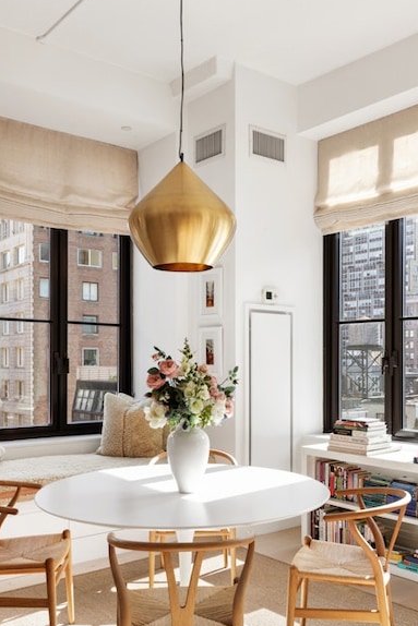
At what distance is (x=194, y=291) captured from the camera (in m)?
5.01

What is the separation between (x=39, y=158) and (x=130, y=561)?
9.71 feet

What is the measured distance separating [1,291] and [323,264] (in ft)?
8.10

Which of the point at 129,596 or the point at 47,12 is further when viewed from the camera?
the point at 47,12

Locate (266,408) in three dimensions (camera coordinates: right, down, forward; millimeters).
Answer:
(423, 698, 4707)

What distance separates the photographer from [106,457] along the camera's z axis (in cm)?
468

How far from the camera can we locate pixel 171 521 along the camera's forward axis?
2.24m

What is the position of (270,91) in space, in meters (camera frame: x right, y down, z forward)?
(0.45, -1.62, 4.90)

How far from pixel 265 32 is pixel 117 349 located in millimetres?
2653

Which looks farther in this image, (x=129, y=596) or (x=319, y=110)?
(x=319, y=110)

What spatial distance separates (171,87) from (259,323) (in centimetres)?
193

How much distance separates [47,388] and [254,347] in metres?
1.63

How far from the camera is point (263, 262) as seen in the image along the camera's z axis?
15.7ft

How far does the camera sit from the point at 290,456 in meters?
4.85

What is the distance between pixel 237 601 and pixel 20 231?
3.57 metres

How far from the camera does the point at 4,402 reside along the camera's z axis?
478 centimetres

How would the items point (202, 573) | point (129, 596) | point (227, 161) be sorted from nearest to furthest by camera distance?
point (129, 596), point (202, 573), point (227, 161)

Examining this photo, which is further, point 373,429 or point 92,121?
point 92,121

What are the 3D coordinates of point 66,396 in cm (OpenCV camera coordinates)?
(-111, 65, 506)

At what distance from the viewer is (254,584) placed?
3614 mm

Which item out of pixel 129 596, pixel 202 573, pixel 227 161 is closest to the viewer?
pixel 129 596

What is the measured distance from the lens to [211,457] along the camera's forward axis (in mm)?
3959

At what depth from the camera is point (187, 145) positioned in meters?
5.11
